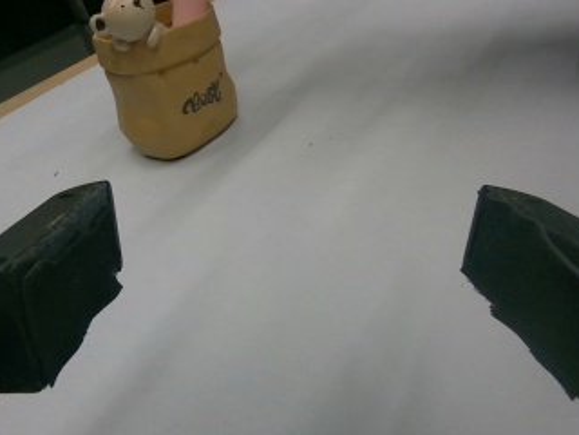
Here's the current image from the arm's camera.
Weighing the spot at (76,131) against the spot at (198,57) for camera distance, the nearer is the spot at (198,57).
